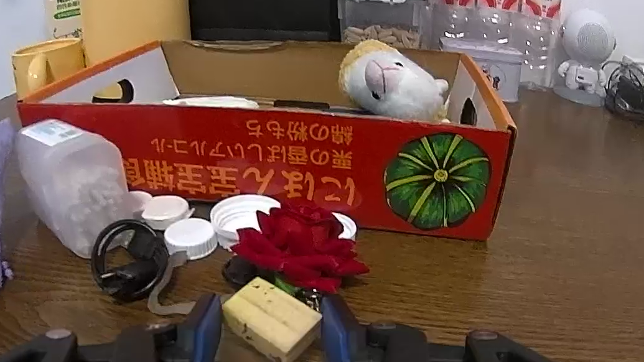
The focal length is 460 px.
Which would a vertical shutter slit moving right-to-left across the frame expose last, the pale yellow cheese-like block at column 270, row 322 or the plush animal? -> the pale yellow cheese-like block
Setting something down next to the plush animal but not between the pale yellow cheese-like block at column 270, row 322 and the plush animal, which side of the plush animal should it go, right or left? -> right
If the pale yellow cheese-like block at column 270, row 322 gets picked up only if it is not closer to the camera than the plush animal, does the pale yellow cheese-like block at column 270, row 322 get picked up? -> no
